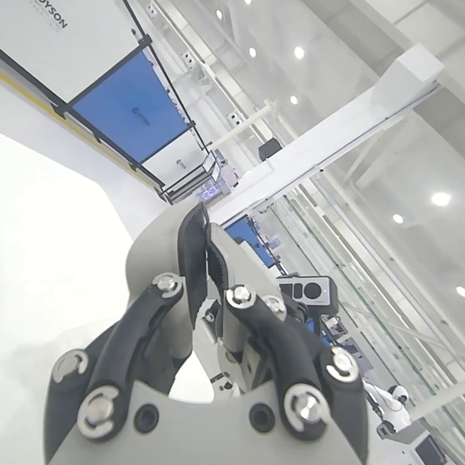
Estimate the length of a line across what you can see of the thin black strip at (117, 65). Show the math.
Physical size ≈ 94.3 cm
Opposite edges: (70, 107), (150, 37)
Size in the image = sqrt((150 - 70)^2 + (107 - 37)^2) = 106 px
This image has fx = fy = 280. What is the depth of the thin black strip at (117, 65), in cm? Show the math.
Distance = focal length * physical size / size in the image = 280 * 94.3 / 106 = 249.1 cm
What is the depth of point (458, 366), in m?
4.094
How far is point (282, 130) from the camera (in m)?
4.773
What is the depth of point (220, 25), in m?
4.961
